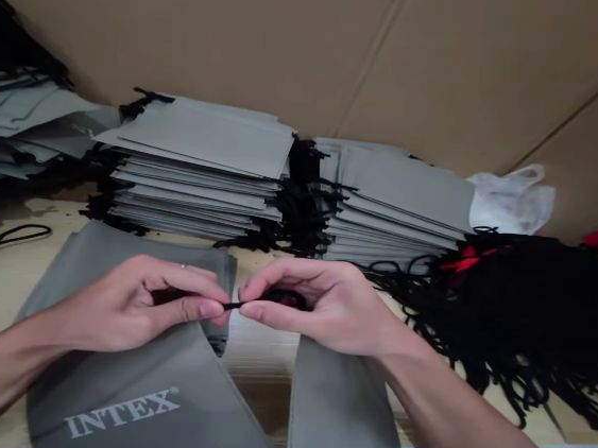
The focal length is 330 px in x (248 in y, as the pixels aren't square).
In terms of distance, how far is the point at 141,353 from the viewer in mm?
212

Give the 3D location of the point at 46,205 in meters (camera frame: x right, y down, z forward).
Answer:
(-0.347, -0.038, 0.424)

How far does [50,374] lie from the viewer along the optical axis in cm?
21.5

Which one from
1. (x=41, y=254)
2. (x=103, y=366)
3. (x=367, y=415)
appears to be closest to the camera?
(x=103, y=366)

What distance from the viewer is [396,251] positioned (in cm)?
48.4

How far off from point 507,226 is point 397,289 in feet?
1.01

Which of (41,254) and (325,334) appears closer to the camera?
(325,334)

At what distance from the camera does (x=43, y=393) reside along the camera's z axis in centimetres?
20.7

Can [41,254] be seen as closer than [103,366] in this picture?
No

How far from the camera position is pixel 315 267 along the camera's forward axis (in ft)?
0.78

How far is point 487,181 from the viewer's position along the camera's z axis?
2.139ft

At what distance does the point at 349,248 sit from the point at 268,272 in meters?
0.24

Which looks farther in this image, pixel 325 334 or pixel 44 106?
pixel 44 106

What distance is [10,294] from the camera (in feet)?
0.95

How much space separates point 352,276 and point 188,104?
380 millimetres

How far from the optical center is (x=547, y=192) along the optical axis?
654mm

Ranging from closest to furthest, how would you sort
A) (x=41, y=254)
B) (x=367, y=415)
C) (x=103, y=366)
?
(x=103, y=366) < (x=367, y=415) < (x=41, y=254)

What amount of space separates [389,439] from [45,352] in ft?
1.00

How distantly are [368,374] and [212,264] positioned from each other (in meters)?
0.23

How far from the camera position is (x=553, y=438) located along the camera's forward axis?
339mm

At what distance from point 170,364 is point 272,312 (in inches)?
3.58

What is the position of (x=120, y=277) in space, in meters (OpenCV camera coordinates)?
(-0.115, 0.045, 0.195)

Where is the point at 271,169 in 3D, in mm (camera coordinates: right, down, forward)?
(-32, -73, 380)
